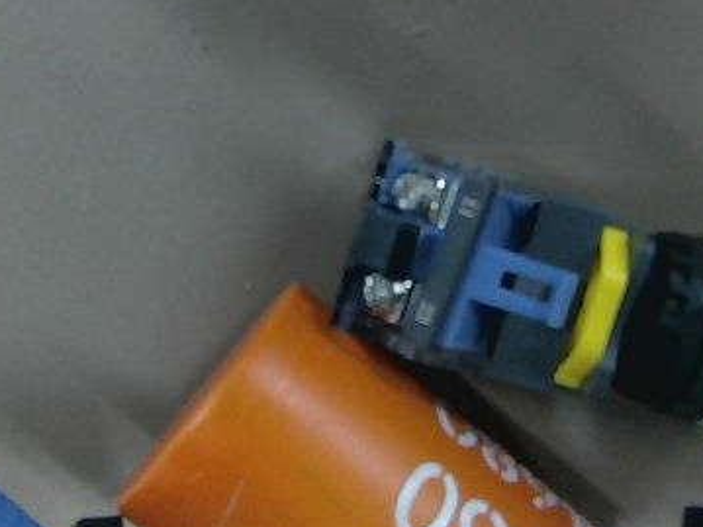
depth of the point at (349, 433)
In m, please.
0.134 m
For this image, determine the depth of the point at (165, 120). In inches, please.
6.5 in
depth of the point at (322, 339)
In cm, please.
14.0 cm
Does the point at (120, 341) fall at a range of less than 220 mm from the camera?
yes
